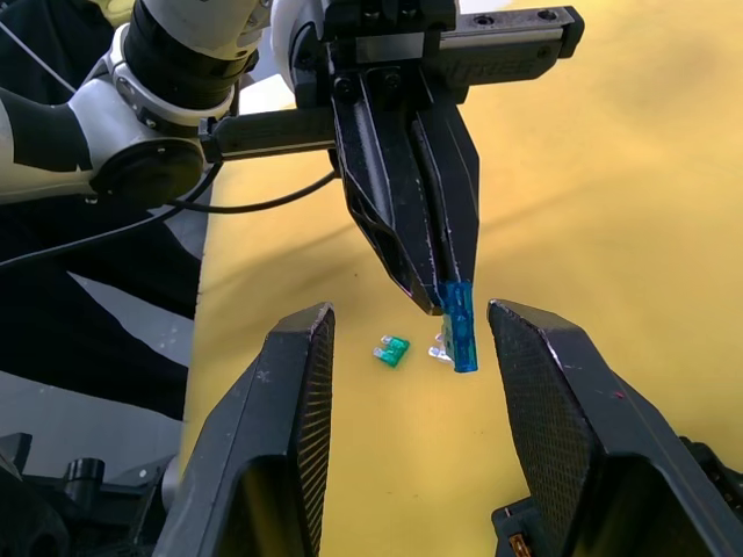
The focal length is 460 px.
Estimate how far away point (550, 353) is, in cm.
7.1
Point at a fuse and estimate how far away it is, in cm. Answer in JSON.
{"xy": [461, 331], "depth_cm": 10.0}
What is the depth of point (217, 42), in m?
0.210
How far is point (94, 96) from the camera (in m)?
0.254
